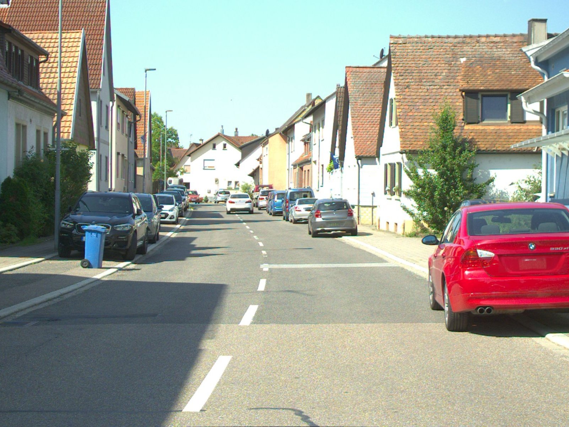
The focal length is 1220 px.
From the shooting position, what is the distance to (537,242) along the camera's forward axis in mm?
13056

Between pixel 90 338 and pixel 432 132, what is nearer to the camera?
pixel 90 338

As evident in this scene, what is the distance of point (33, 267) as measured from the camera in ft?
86.0

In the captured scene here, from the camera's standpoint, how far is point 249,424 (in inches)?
328

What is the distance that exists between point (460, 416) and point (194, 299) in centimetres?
1086

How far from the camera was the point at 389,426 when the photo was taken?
837 cm

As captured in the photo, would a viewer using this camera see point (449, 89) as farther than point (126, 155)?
No

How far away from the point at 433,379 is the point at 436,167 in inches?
1359

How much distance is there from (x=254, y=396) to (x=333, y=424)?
4.02ft

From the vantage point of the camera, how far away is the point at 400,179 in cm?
5016

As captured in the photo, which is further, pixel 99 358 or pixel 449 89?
pixel 449 89

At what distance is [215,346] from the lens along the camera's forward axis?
42.3 feet

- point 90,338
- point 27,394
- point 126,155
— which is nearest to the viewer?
point 27,394

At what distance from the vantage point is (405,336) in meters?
14.0

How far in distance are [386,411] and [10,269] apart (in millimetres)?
16778

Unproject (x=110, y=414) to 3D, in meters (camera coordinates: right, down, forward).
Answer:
(-1.25, 1.43, 8.72)

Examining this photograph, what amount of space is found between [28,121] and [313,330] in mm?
25404

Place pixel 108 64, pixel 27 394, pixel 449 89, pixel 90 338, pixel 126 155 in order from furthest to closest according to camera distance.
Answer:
pixel 126 155 > pixel 108 64 > pixel 449 89 > pixel 90 338 > pixel 27 394

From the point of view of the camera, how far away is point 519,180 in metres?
44.6

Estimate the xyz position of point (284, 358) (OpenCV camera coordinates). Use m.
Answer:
(0.00, 1.41, 11.87)

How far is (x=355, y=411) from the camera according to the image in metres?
8.94

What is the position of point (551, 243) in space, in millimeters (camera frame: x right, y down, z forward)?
(2878, 319, 13171)

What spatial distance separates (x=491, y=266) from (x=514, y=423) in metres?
4.70
